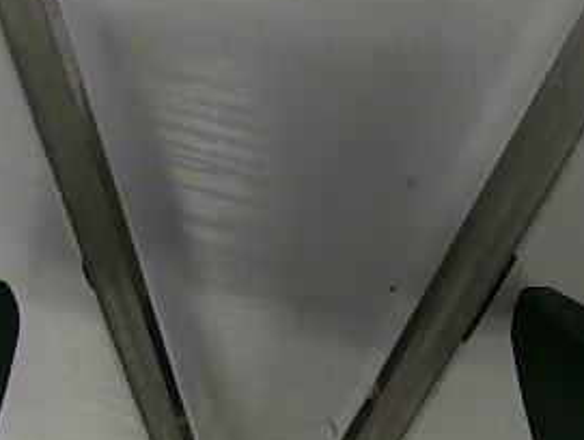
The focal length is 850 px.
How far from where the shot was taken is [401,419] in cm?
16.6

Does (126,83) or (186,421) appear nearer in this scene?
(126,83)

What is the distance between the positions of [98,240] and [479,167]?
7.0 cm

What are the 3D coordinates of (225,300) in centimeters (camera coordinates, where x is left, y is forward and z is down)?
(1.3, 15.9, 1.5)

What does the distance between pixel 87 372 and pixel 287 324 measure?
4.3 centimetres

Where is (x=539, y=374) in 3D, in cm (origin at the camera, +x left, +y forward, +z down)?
(-4.0, 13.5, 2.5)

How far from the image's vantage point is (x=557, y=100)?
136 millimetres

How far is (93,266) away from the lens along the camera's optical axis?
159mm

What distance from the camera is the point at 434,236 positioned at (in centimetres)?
14.9

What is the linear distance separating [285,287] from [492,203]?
0.040 m

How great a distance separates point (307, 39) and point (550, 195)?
49 mm

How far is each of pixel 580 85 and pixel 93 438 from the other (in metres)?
0.118

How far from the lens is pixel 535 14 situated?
13.1cm

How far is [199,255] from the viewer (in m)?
0.155

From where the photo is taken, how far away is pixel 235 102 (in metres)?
0.142

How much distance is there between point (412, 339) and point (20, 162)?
0.079 metres

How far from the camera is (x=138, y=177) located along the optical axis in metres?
0.150

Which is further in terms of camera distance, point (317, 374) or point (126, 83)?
point (317, 374)

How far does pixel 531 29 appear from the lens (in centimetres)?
13.2

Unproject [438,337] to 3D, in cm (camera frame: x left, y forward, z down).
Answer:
(-2.7, 15.7, 2.2)

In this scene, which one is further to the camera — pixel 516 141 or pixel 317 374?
pixel 317 374
